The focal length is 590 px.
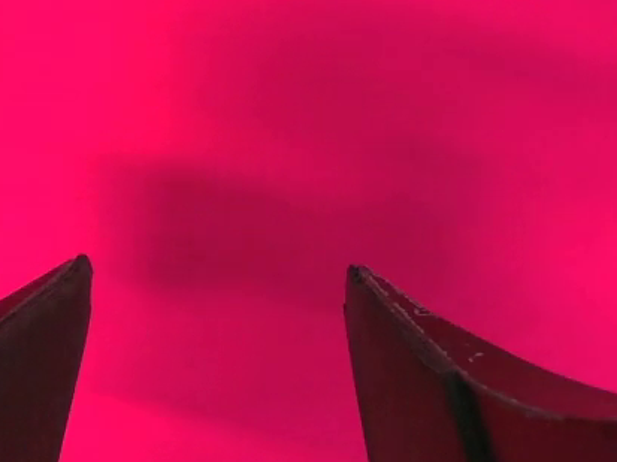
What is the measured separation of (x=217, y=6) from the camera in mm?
163

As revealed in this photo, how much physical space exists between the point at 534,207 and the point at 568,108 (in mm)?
32

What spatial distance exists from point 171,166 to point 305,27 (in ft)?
0.188

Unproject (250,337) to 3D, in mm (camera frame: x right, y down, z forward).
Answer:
(-20, 35, 197)

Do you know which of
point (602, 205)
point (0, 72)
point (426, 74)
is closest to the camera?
point (0, 72)

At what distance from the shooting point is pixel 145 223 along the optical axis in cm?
17.9

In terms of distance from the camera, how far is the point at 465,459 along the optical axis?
7.4 cm

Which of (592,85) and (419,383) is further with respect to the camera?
(592,85)

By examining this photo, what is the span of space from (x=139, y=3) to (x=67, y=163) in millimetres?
52

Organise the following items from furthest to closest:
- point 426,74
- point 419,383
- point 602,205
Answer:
point 602,205, point 426,74, point 419,383

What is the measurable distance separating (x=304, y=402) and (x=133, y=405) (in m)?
0.059

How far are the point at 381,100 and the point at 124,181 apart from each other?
0.269 ft

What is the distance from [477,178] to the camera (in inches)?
7.56

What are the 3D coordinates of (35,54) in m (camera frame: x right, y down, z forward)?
(-0.078, -0.051, 0.158)

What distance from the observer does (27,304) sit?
105 mm

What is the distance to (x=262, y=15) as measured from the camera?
0.166m

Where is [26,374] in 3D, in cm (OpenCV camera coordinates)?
(-5.1, 2.6, 10.2)

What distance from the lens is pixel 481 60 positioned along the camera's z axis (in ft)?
0.589

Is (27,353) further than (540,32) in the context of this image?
No

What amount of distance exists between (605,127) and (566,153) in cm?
1.4

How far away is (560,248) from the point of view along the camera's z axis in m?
0.205

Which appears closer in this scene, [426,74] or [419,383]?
[419,383]

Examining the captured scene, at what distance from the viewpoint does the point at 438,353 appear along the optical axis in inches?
3.64
